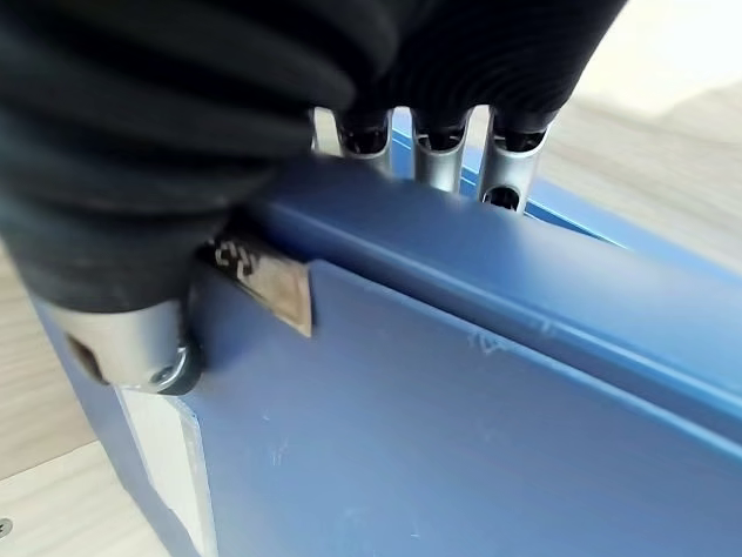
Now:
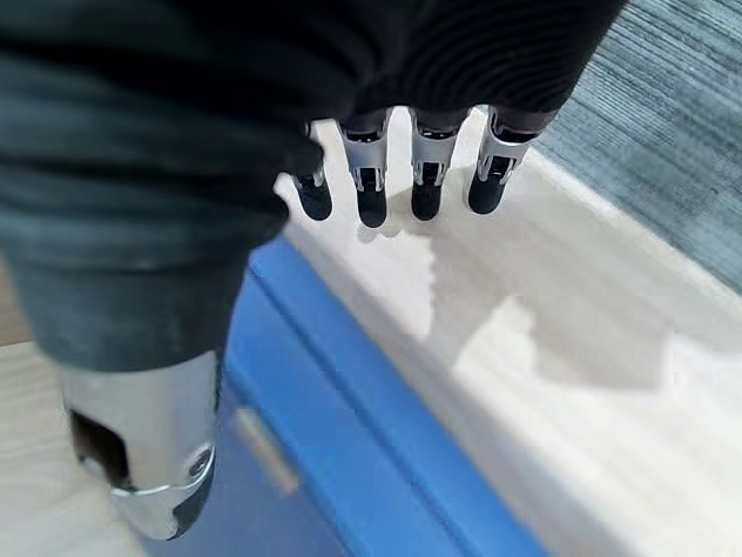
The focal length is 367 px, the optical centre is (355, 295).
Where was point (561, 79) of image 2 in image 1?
on the gripper
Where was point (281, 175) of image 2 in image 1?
on the gripper
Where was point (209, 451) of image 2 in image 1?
on the gripper
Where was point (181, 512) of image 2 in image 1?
on the gripper
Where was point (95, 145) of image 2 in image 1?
on the gripper
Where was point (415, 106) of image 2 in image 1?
on the gripper
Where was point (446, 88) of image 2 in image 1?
on the gripper
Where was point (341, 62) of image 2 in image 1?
on the gripper
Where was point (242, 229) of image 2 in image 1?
on the gripper
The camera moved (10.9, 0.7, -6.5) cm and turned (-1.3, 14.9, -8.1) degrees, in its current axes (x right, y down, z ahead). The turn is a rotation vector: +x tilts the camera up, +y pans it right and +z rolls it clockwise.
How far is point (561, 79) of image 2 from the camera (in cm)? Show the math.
Match in image 1: it moves with the camera, so can't triangulate
Depth by eye ≈ 6.6 cm
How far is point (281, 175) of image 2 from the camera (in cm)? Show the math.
Match in image 1: it moves with the camera, so can't triangulate
Depth by eye ≈ 5.1 cm
